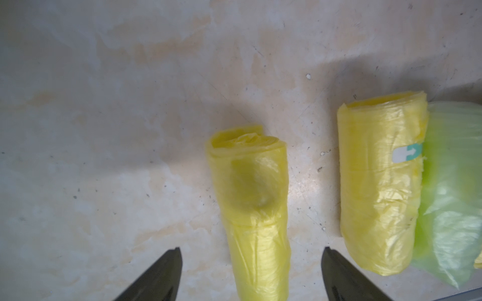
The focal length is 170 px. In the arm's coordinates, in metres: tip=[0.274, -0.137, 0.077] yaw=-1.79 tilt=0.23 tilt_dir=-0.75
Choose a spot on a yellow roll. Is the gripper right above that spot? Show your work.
Yellow roll: at (382, 124)
Where the gripper would land: (243, 230)
Error right in the image ≈ 0.088 m
Error up in the image ≈ 0.066 m
Image right, in the arm's axes = (cos(yaw), sin(yaw)) = (cos(-1.79), sin(-1.79)) = (-0.217, -0.976)
Image up, in the arm's axes = (-sin(yaw), cos(yaw)) = (0.976, -0.217)
Move = error right × image right + error up × image up = 0.088 × (-0.217, -0.976) + 0.066 × (0.976, -0.217) = (0.045, -0.100) m
New position = tip + move = (0.274, -0.137) + (0.045, -0.100) = (0.319, -0.237) m
Length of the move = √(0.045² + (-0.100)²) = 0.110 m
Lined up (within 0.02 m)? 0.110 ≥ 0.02, so no
